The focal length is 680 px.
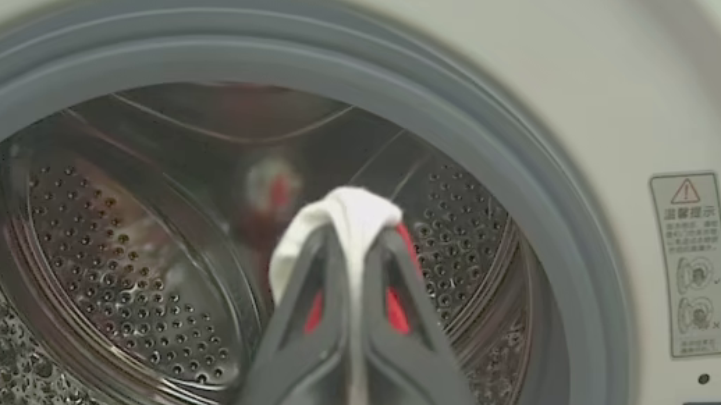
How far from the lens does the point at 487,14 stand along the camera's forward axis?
0.22 meters

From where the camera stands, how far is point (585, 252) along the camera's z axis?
0.24 m

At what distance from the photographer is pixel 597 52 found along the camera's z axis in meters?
0.23

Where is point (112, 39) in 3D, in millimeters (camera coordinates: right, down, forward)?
(-81, -53, 218)

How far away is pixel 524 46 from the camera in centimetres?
22.4

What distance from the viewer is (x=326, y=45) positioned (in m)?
0.22

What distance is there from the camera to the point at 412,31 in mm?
222

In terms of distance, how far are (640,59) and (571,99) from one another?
0.03 meters

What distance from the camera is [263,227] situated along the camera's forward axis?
58.4 centimetres

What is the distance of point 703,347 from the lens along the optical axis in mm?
265

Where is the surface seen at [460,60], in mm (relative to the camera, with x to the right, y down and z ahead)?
(33, -47, 225)

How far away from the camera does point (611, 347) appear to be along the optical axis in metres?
0.25

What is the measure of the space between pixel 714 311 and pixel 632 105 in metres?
0.09

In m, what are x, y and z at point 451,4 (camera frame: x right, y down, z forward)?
(0.029, -0.064, 0.218)
